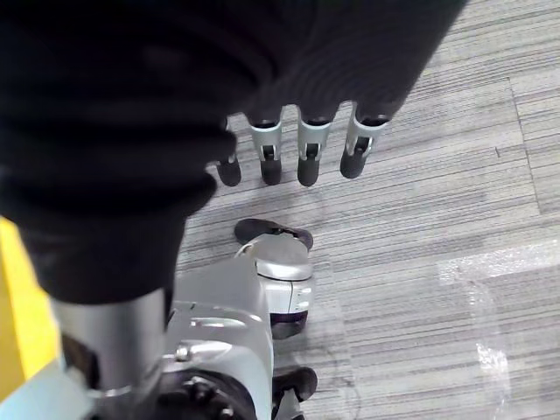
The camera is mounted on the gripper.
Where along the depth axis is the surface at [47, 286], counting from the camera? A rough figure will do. ~0.06 m
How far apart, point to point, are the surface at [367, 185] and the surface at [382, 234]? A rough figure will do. ~0.11 m
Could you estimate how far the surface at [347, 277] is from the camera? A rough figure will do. ~0.62 m
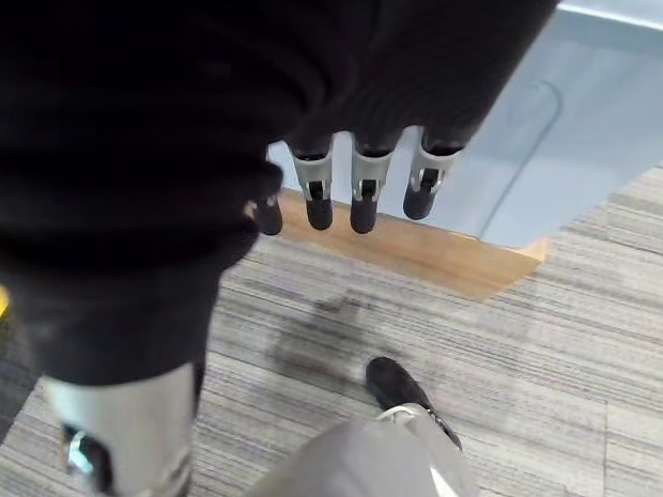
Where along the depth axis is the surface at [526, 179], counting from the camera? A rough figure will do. ~0.34 m
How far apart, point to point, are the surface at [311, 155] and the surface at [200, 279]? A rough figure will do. ~0.09 m
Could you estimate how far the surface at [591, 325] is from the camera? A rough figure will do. ~0.57 m
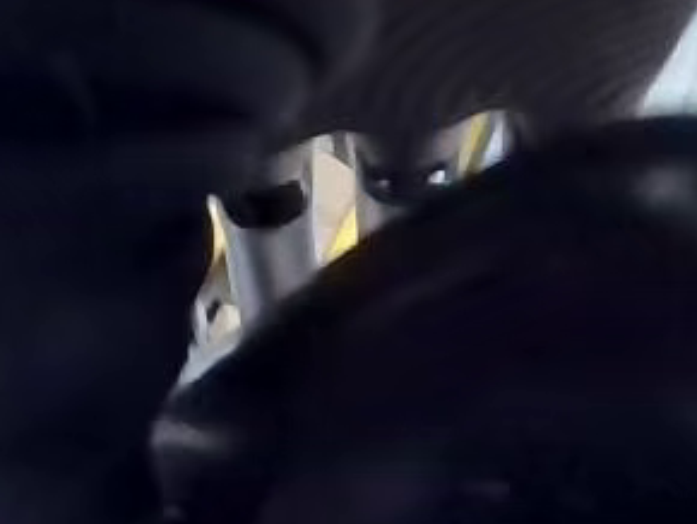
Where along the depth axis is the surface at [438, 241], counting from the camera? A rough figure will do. ~0.11 m
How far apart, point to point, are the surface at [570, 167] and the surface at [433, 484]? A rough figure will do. ~0.05 m
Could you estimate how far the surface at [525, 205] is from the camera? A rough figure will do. ~0.10 m
